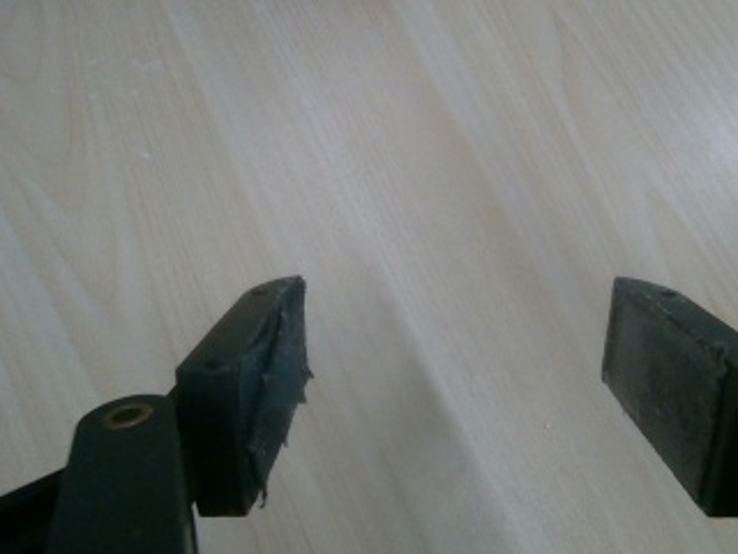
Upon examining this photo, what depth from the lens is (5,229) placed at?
5.99 inches

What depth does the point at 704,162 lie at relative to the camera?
7.95 inches

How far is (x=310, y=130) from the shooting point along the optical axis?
176mm

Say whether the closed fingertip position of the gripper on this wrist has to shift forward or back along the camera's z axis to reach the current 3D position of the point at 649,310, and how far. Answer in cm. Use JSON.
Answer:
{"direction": "back", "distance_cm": 2.4}

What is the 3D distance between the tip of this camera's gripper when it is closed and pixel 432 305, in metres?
0.055

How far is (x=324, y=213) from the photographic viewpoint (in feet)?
0.553

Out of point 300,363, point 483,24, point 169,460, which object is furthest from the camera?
point 483,24

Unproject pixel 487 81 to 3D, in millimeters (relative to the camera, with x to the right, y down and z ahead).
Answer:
(47, -77, 193)

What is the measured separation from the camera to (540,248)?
0.585 feet

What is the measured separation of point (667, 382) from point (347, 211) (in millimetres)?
113

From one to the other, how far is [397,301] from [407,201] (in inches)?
1.40

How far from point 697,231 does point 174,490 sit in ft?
0.686

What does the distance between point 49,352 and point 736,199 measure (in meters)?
0.256

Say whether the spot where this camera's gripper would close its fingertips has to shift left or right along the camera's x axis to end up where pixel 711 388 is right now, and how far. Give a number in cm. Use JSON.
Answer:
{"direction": "right", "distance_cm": 3.3}

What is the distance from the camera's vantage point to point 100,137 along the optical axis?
0.536ft

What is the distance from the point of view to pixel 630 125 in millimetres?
200

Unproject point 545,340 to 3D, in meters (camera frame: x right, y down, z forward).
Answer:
(0.061, 0.022, 0.170)

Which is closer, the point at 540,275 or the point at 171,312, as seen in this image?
the point at 171,312

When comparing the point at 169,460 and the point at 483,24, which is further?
the point at 483,24

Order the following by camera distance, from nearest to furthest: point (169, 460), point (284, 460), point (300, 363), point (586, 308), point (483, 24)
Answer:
point (169, 460) → point (300, 363) → point (284, 460) → point (586, 308) → point (483, 24)

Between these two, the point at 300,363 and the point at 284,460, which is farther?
the point at 284,460

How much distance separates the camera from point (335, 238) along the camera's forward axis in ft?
0.548

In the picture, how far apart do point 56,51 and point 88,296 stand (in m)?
0.082

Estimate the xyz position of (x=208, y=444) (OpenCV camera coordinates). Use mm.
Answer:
(-22, 24, 73)

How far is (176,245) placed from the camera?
0.159 m

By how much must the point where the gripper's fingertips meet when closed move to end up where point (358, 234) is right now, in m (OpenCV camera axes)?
(-0.021, -0.021, 0.057)

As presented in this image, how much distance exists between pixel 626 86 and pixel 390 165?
4.47 inches
